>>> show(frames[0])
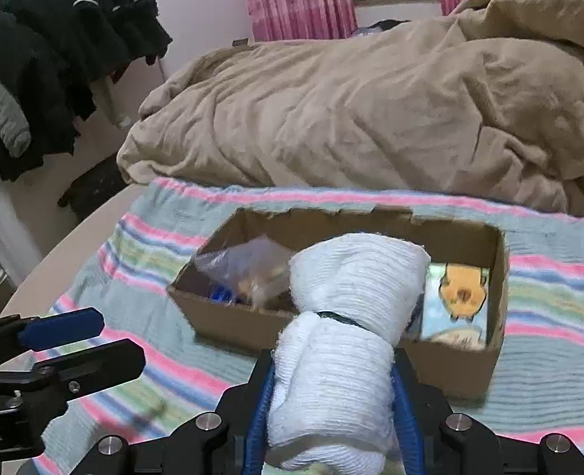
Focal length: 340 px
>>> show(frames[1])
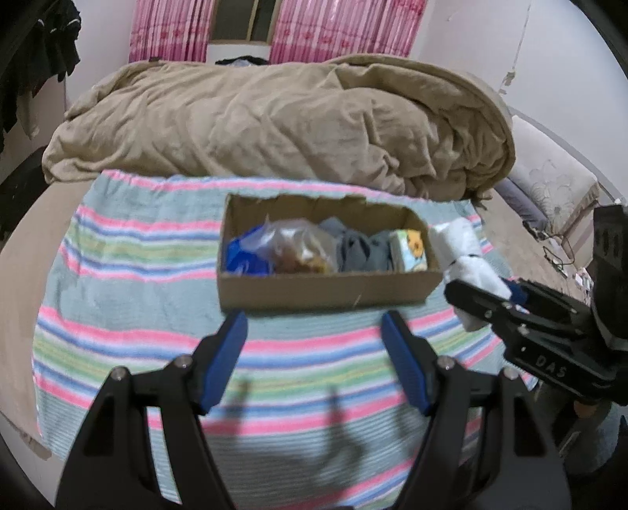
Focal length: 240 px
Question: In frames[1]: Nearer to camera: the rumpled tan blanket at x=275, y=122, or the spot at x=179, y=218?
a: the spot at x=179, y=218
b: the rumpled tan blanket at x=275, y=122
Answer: a: the spot at x=179, y=218

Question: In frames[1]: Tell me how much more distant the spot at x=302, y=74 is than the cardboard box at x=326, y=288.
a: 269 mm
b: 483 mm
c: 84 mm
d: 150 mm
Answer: a: 269 mm

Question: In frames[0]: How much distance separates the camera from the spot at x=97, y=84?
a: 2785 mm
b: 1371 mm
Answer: b: 1371 mm

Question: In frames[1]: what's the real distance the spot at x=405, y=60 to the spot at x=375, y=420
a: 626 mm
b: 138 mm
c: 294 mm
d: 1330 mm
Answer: a: 626 mm

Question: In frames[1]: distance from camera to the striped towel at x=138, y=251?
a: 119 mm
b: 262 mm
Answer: b: 262 mm

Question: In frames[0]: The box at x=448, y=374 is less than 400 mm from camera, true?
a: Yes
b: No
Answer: a: Yes

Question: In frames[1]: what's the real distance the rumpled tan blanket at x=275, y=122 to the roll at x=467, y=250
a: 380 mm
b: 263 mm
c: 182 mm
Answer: a: 380 mm

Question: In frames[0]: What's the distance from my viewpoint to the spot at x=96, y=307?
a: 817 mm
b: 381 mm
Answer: b: 381 mm

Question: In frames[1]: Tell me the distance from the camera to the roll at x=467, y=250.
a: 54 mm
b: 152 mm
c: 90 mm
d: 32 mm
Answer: b: 152 mm

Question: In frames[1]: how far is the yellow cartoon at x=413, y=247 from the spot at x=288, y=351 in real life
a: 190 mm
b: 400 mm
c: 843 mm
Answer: a: 190 mm

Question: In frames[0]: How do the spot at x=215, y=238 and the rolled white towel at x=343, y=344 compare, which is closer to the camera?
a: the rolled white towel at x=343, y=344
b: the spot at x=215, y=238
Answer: a: the rolled white towel at x=343, y=344

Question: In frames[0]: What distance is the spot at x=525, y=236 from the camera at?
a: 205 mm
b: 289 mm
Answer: b: 289 mm

